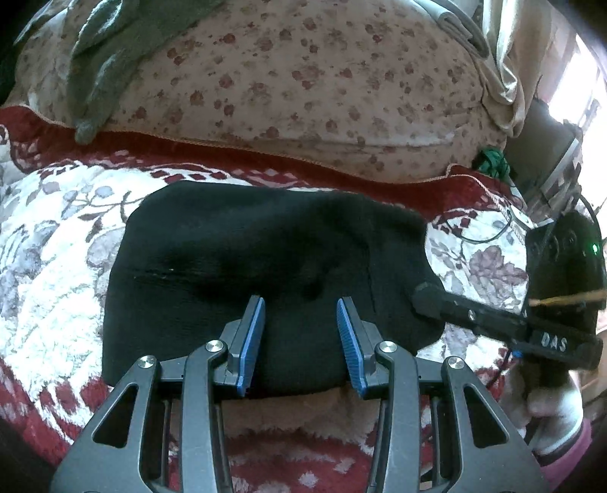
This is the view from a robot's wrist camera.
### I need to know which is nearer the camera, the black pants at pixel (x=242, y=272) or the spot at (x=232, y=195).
The black pants at pixel (x=242, y=272).

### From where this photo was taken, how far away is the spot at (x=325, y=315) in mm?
134 millimetres.

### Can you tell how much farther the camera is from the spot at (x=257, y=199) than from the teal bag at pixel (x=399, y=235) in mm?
Not in the image.

